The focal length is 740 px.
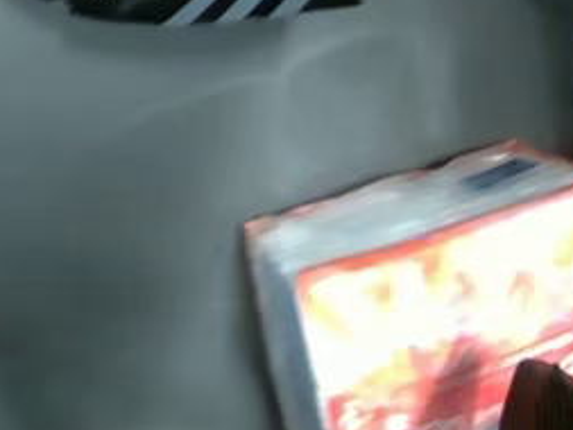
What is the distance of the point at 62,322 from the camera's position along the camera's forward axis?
126 millimetres

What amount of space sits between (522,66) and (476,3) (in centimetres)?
1.4

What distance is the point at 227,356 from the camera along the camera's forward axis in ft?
0.459

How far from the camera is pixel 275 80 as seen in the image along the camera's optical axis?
128 mm

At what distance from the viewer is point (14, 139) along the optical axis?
11.3 centimetres

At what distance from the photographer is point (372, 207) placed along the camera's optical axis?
0.129 metres

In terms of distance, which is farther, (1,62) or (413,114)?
(413,114)

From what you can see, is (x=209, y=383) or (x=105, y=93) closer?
(x=105, y=93)

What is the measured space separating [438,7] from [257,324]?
0.066 metres

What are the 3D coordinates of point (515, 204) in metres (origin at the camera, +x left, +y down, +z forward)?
(-0.033, -0.002, 0.118)

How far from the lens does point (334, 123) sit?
0.134m

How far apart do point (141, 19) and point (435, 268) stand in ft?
0.183

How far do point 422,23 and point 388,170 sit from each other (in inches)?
1.06

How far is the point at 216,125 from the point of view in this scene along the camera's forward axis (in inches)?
4.96

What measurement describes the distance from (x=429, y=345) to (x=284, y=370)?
0.094 ft

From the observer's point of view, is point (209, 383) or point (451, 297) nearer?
point (451, 297)

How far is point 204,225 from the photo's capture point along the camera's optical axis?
0.130 meters

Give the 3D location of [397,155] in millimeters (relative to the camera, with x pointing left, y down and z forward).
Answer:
(-19, -11, 140)

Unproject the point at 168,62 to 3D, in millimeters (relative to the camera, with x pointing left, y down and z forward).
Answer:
(19, -25, 119)

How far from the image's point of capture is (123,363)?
13.2 cm

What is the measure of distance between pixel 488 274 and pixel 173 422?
0.063m
